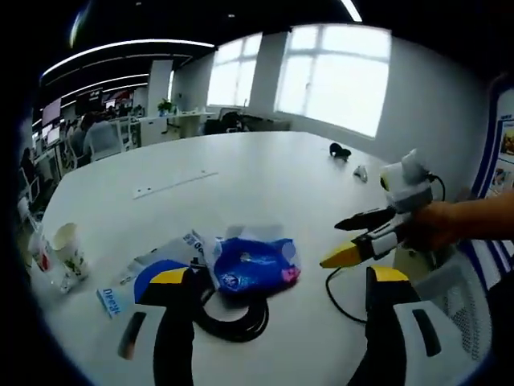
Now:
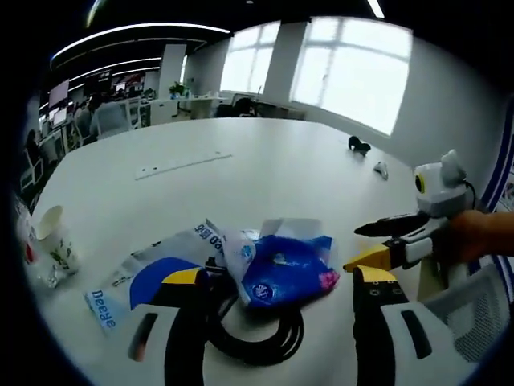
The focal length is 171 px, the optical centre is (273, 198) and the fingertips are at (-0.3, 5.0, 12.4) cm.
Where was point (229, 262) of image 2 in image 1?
[207, 260]
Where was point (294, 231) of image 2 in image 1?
[256, 235]
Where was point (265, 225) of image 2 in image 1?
[229, 230]
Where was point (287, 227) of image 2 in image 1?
[249, 232]
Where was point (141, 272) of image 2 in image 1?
[142, 272]
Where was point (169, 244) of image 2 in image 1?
[163, 250]
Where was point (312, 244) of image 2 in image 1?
[274, 245]
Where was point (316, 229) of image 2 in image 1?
[277, 233]
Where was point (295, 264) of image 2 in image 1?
[260, 261]
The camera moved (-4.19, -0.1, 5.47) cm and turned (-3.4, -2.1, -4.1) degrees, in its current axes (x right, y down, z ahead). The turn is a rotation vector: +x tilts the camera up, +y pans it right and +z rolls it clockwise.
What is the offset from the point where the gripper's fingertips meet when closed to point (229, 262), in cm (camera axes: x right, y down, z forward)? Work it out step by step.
Match in image 1: (207, 260)
Lens distortion: too large to triangulate
Estimated depth ≈ 15.4 cm
Right of the camera ≈ -4.3 cm
Down from the camera ≈ 6.2 cm
From the fingertips = (right, down, depth) − fingertips = (-4.3, 6.2, 15.4) − (-0.3, 5.0, 12.4) = (-4.0, 1.2, 3.0) cm
Between the fingers? no
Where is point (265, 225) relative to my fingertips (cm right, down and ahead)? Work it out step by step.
Match in image 1: (229, 230)
Lens distortion: small
Without the rotation = (229, 230) rotated by (3.4, 2.1, 4.1) degrees = (234, 216)
Disparity in x = 234 − 265 = -31 px
Pixels from centre = 234 − 273 = -39 px
Depth = (focal length × move right − pixels from centre × move ahead) / disparity = (171 × (-4.19) − (-39) × 5.47) / (-31) = (-716.49 − (-213.33)) / (-31) = -503.16 / (-31) = 16.2 cm
Right of the camera = (x − centre x) × depth / focal length = (265 − 273) × 16.2 / 171 = -0.8 cm
Down from the camera = (y − centre y) × depth / focal length = (225 − 198) × 16.2 / 171 = 2.6 cm
From the fingertips = (right, down, depth) − fingertips = (-0.8, 2.6, 16.2) − (-0.3, 5.0, 12.4) = (-0.5, -2.4, 3.8) cm
Between the fingers? no
